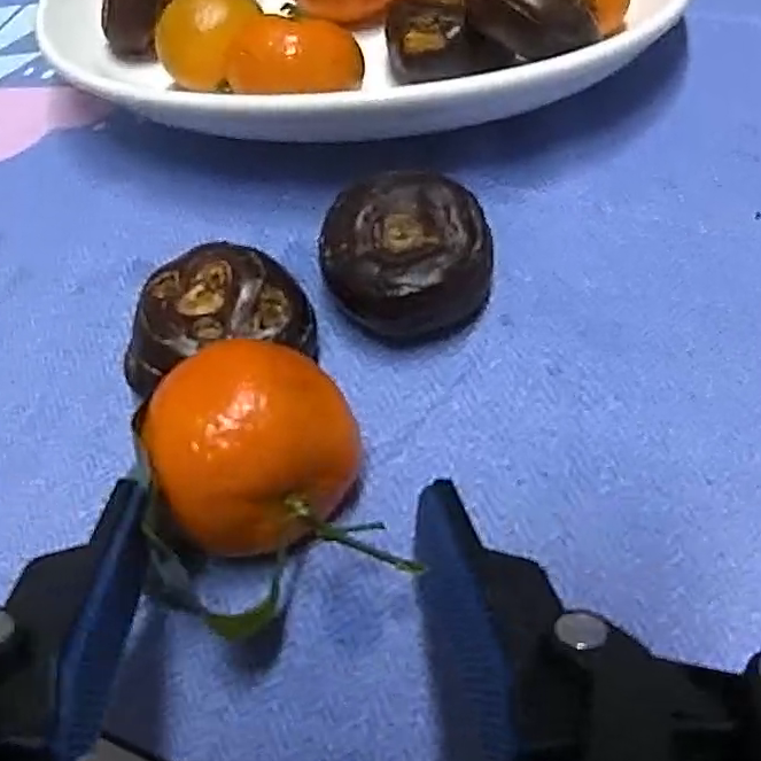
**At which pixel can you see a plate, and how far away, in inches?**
(661,12), 6.5 inches

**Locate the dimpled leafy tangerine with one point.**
(248,465)

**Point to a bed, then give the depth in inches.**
I don't see any bed in this image.

